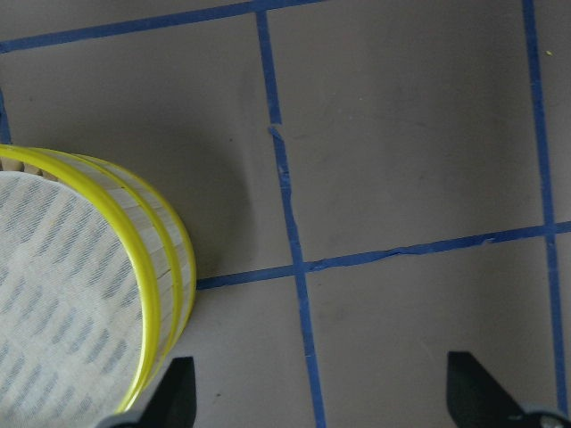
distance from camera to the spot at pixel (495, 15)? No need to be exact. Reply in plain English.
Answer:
The estimated depth of the spot at pixel (495, 15) from the camera is 37 centimetres.
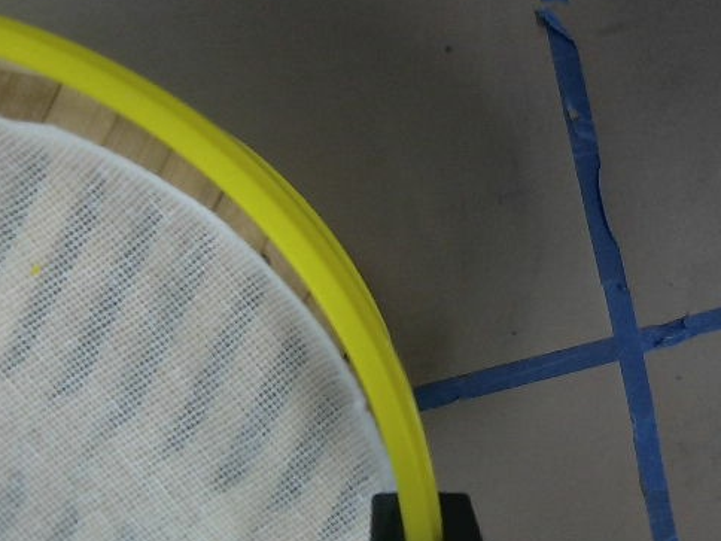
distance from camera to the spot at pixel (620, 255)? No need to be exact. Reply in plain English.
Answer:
The estimated depth of the spot at pixel (620, 255) from the camera is 27 centimetres.
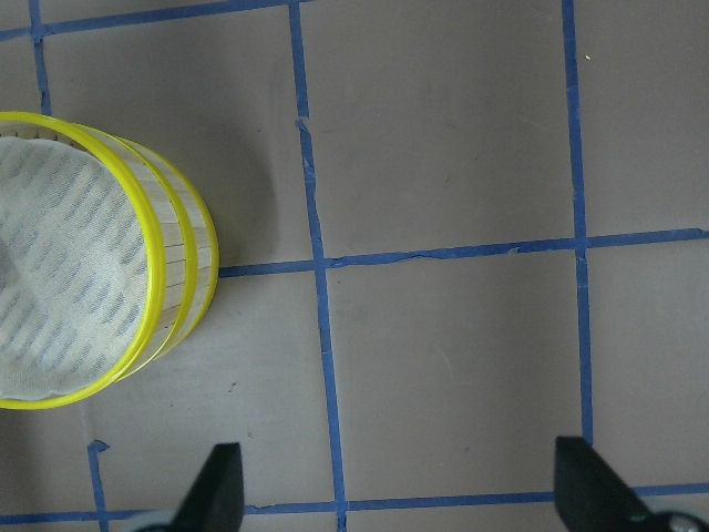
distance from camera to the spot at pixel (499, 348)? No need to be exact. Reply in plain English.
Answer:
The estimated depth of the spot at pixel (499, 348) from the camera is 48 centimetres.
